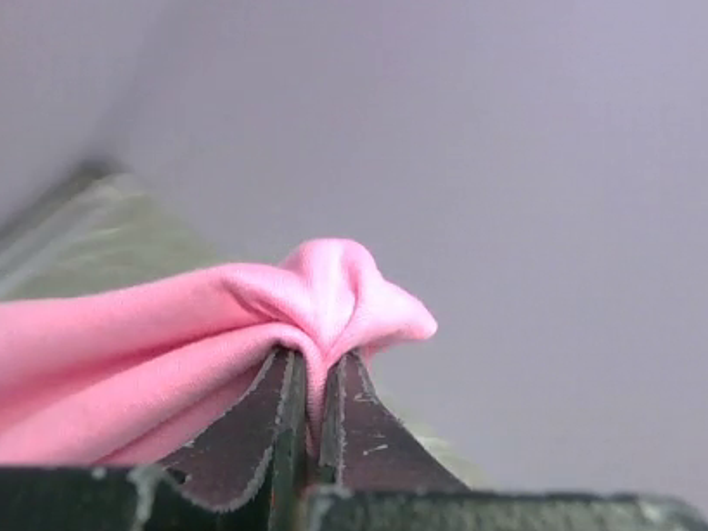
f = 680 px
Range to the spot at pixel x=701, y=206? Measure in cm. 55.3
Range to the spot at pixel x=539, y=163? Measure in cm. 58.0
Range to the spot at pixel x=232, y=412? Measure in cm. 10.0
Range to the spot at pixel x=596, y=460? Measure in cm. 74.8
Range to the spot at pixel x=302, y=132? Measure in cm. 64.4
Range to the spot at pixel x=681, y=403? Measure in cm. 66.8
